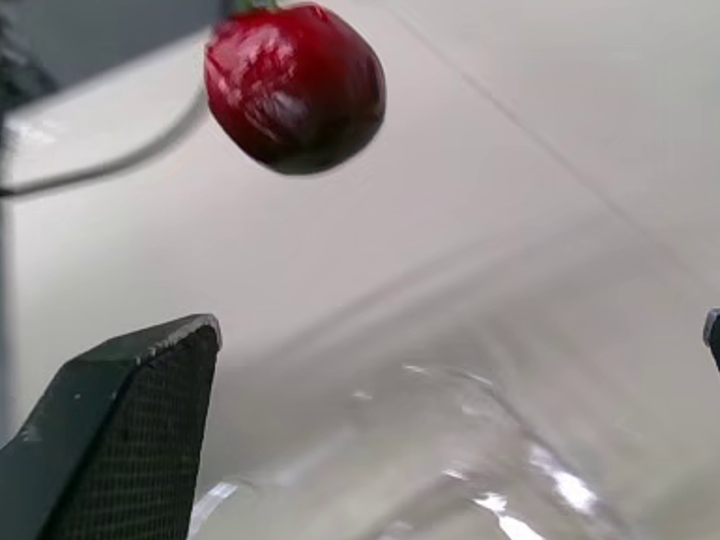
### Not the length, the width: how wide is the cherry at x=296, y=81 in cm? Just the number.
3.7

